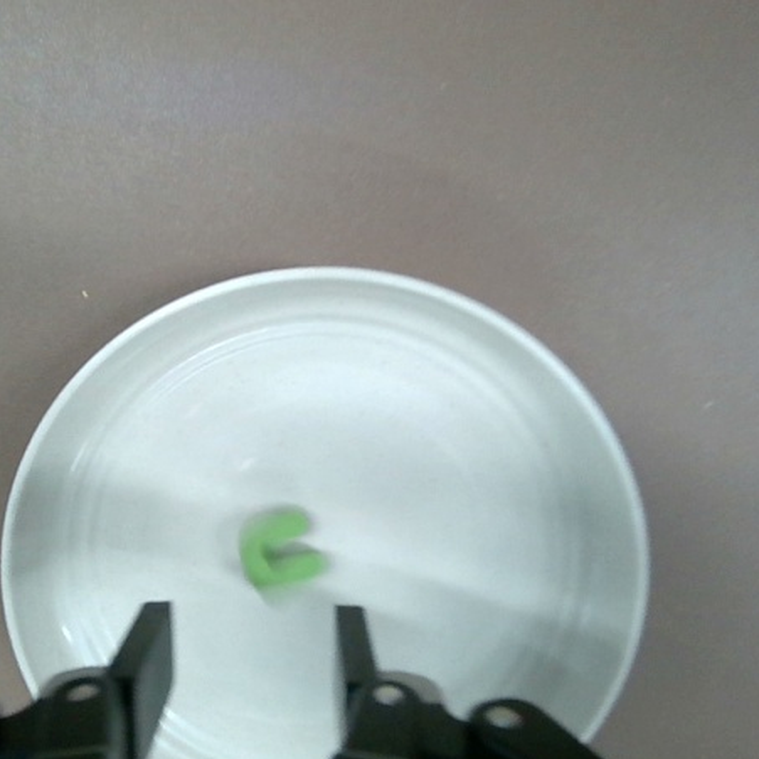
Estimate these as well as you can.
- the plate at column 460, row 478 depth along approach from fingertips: 5 centimetres
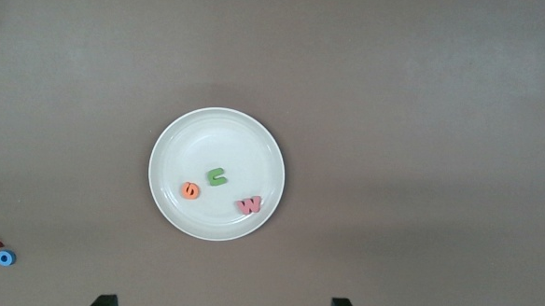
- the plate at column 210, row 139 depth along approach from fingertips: 39 centimetres
